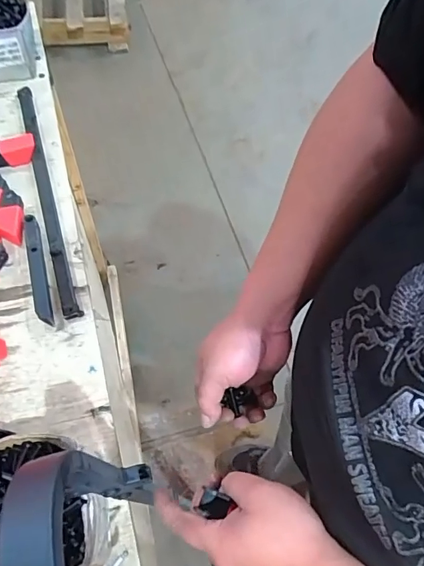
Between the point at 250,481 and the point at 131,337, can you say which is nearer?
the point at 250,481

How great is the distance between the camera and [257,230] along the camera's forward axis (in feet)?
6.476

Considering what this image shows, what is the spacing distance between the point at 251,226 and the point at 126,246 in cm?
55.4

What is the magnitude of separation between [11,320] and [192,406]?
31.67 inches

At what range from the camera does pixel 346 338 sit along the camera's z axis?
302 mm

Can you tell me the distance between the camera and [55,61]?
8.374 ft

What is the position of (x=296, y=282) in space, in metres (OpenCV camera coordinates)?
(0.079, 0.002, 0.434)

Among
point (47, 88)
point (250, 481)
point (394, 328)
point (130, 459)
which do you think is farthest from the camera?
point (130, 459)

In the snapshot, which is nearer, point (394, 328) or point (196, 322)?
point (394, 328)

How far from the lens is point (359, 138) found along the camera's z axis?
1.287 feet

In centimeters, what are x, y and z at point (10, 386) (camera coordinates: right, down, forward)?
(-26.6, 13.7, 58.3)

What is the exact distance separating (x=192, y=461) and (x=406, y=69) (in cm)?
114.7

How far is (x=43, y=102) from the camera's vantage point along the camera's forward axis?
89.9 cm

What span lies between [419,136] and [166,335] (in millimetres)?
1170

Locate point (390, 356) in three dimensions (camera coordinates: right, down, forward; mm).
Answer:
(103, 43, 264)

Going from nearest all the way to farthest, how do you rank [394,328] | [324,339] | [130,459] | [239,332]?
[394,328]
[324,339]
[239,332]
[130,459]

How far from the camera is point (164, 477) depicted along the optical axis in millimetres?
1239

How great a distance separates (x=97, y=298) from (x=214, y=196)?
77.9cm

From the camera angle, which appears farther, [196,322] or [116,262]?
[116,262]

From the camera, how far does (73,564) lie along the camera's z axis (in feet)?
1.332

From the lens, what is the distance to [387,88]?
0.380 m

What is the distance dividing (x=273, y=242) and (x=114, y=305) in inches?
43.43

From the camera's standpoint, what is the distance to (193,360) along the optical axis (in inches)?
57.10
